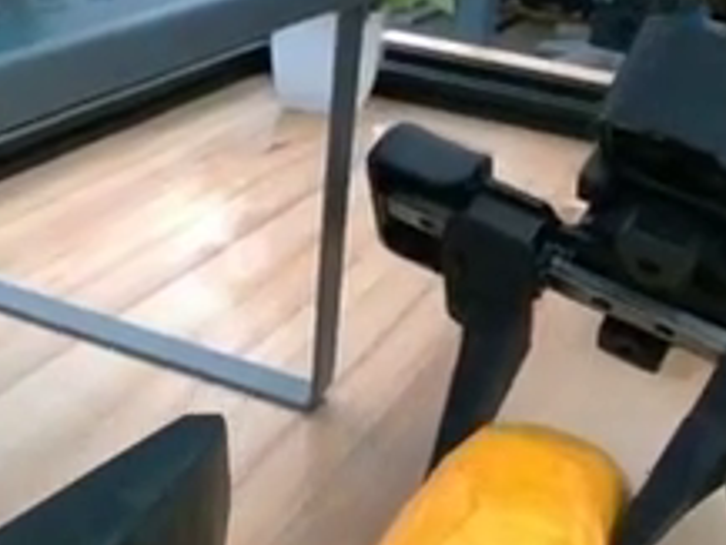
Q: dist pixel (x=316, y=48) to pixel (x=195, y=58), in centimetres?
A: around 41.4 centimeters
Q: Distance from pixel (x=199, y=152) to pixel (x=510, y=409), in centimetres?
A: around 28.2 centimeters
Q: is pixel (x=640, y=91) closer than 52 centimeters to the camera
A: yes
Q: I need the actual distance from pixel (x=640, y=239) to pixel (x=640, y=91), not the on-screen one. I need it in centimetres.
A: around 4.7 centimeters
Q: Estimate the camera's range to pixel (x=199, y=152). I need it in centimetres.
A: around 60.3 centimeters
